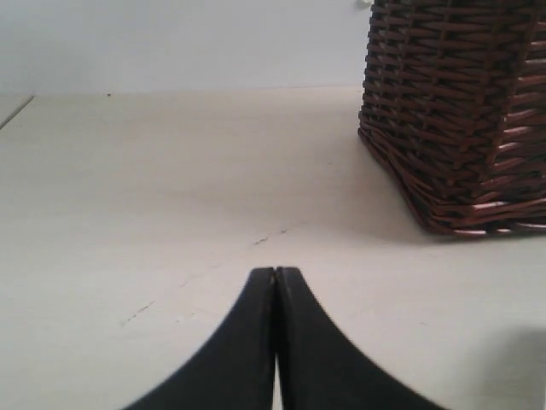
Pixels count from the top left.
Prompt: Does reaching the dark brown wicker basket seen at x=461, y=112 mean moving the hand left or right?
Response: right

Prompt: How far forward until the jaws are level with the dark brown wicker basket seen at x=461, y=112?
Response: roughly 9.3 inches

